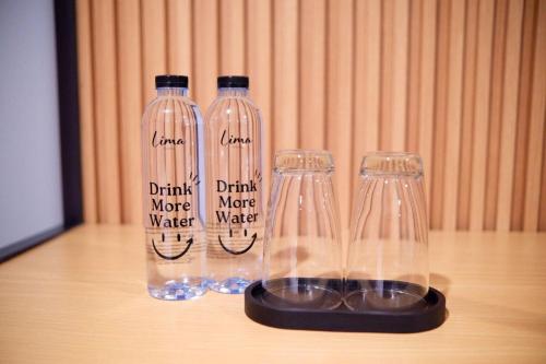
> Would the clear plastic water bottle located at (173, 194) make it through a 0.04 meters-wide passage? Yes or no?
no
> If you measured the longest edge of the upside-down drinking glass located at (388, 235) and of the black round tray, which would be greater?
black round tray
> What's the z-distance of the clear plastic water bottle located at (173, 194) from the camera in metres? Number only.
0.731
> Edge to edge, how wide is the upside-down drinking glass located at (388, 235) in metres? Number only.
0.074
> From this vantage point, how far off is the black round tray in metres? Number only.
0.650
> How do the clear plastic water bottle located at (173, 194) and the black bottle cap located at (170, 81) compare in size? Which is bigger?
clear plastic water bottle
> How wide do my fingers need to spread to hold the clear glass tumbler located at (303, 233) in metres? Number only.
0.072
